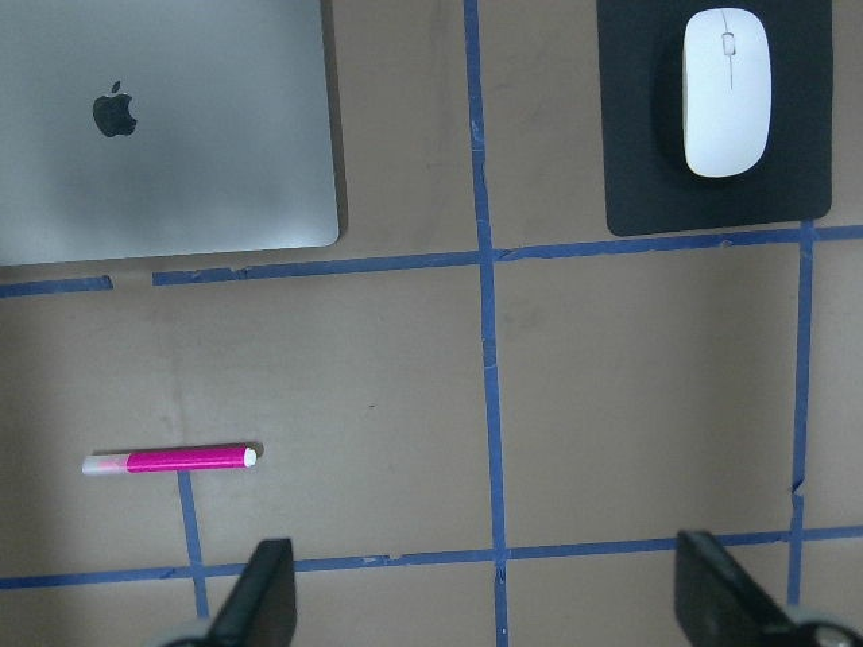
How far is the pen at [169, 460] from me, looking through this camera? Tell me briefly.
The pen at [169, 460] sits about 0.486 m away.

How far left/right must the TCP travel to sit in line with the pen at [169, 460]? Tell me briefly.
About 0.218 m left.

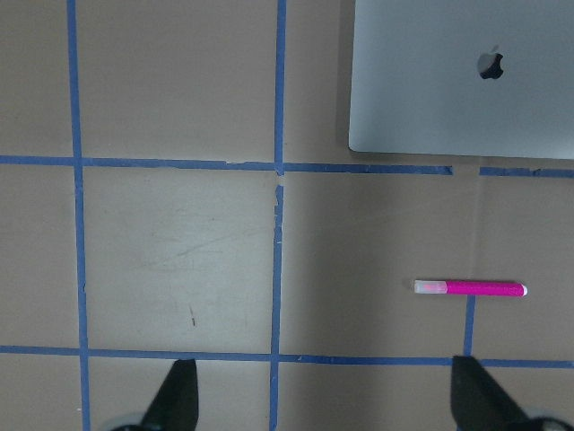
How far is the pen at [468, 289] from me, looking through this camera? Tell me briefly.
The pen at [468, 289] sits about 0.504 m away.

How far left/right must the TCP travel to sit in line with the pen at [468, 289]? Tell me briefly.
About 0.202 m right.

